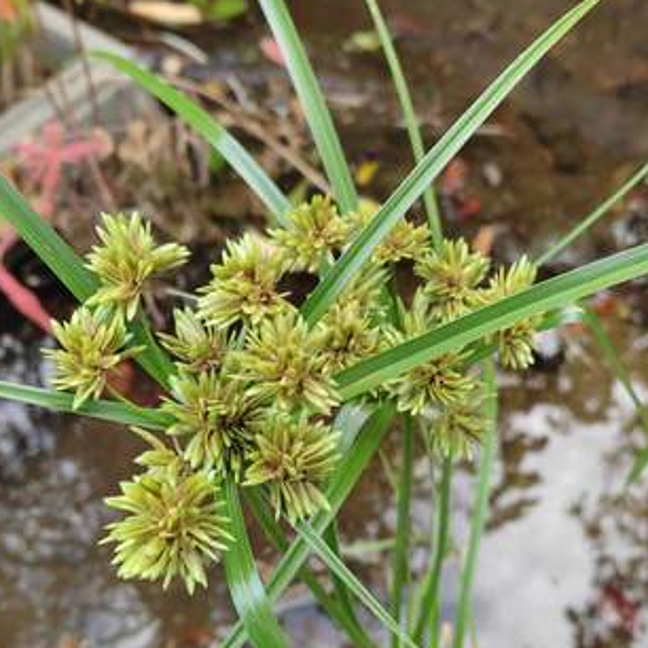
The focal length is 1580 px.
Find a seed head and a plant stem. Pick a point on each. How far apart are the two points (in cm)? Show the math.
Seed head: at (168, 526), depth ≈ 28.2 cm
Plant stem: at (473, 530), depth ≈ 45.5 cm
Difference across the image ≈ 7.2 cm
Depth difference = 45.5 - 28.2 = 17.3 cm
Distance = √(difference across the image² + depth difference²) = √(7.2² + 17.3²) = 18.7 cm
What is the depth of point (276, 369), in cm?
28.9
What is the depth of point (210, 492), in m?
0.288
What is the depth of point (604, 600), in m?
0.650
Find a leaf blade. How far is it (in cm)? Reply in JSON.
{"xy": [274, 15], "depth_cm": 34.9}
